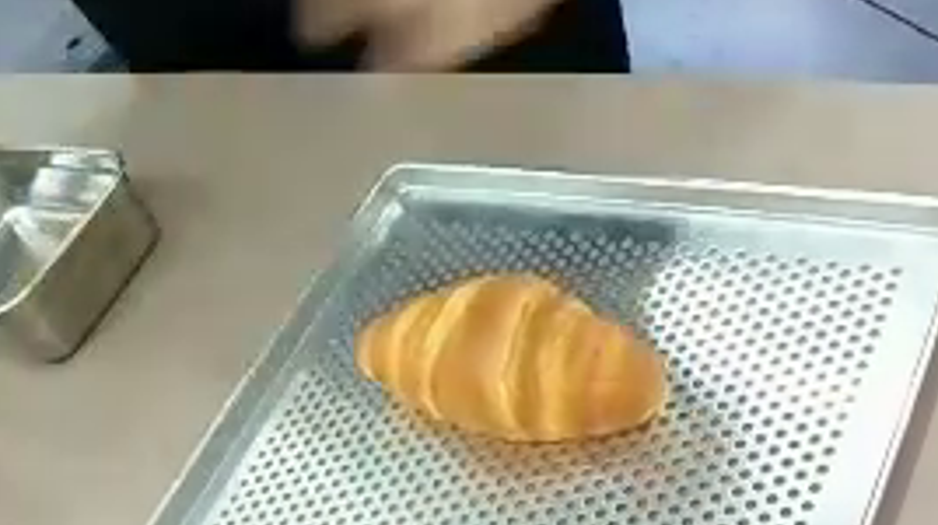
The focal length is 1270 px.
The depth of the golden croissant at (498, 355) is 48.9 cm.
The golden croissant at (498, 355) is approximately 6.6 cm in width.
